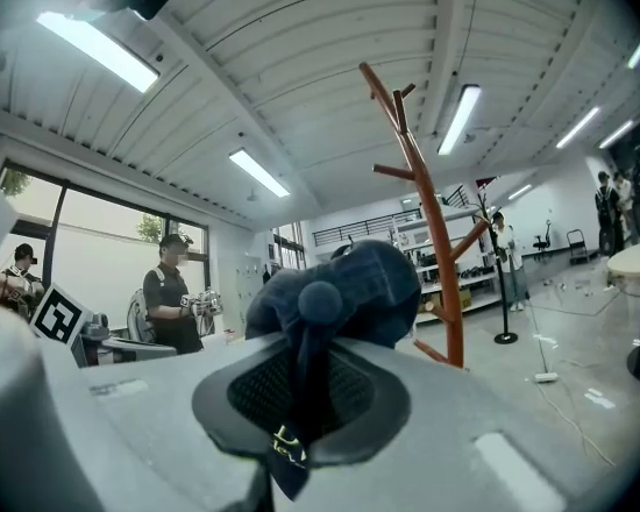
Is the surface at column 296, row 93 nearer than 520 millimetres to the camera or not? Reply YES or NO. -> NO
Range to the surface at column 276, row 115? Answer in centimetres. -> roughly 148.2 centimetres
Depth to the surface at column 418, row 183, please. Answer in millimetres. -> roughly 304 millimetres
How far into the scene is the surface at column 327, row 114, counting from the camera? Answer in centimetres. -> roughly 158.9 centimetres
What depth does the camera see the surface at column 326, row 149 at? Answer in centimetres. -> roughly 217.8 centimetres
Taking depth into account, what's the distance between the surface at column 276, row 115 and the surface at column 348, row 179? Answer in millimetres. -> roughly 1863 millimetres
